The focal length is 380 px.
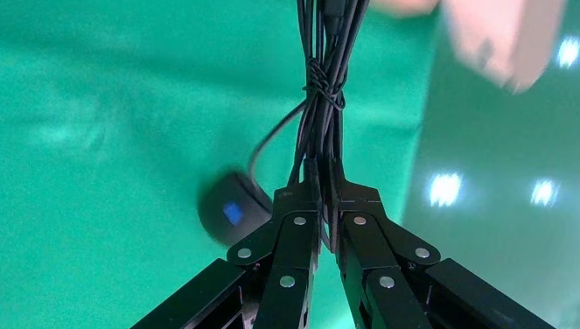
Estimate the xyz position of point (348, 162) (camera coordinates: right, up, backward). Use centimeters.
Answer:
(6.1, 0.2, -39.3)

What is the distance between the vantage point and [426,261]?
0.10m

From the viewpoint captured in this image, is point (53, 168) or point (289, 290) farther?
point (53, 168)

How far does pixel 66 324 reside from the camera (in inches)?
12.21

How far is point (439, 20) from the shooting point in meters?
0.41

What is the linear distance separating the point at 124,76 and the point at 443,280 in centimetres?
28.0

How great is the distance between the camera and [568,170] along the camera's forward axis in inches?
21.73

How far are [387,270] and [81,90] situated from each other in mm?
276

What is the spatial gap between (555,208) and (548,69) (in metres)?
0.21

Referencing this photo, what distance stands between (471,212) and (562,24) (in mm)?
276

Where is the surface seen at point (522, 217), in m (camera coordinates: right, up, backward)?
(0.330, -0.075, -0.528)

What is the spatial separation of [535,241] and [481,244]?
11.8 cm

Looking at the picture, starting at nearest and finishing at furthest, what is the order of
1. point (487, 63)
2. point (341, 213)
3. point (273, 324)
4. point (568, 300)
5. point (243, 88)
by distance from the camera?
point (273, 324) < point (341, 213) < point (243, 88) < point (487, 63) < point (568, 300)

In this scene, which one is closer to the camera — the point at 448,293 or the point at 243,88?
the point at 448,293

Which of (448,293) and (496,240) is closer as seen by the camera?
(448,293)

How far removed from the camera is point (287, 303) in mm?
83

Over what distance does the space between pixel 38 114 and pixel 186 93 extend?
0.349ft

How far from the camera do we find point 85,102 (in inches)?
11.38

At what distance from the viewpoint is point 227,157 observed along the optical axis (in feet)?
1.12

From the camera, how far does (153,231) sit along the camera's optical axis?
32.6 cm

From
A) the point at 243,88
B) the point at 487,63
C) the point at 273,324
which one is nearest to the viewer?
the point at 273,324

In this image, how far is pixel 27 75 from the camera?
0.27 m

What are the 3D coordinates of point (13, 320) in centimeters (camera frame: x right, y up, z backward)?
(-21.2, -12.0, -29.4)
